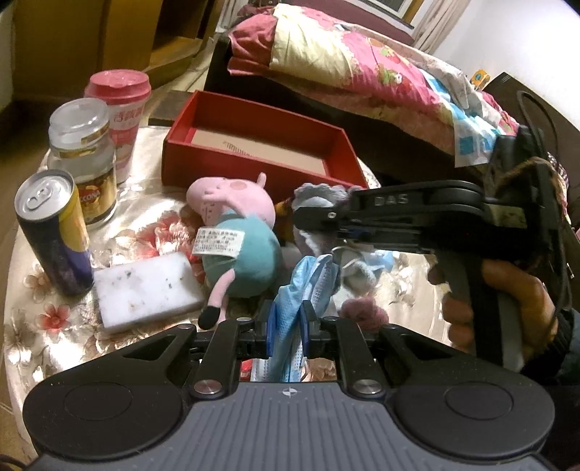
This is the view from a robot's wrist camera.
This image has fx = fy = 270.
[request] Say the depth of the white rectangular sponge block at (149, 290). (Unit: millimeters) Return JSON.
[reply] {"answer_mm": 218}
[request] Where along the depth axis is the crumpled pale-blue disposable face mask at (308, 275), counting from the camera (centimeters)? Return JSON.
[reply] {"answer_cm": 15.1}
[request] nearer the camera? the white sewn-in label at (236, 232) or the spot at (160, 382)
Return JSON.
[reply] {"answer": "spot at (160, 382)"}
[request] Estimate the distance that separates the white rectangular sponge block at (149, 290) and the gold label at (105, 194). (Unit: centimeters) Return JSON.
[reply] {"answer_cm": 11.3}
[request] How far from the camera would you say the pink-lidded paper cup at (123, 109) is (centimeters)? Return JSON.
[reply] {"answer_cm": 21.8}
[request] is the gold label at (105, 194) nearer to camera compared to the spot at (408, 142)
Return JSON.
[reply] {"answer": true}
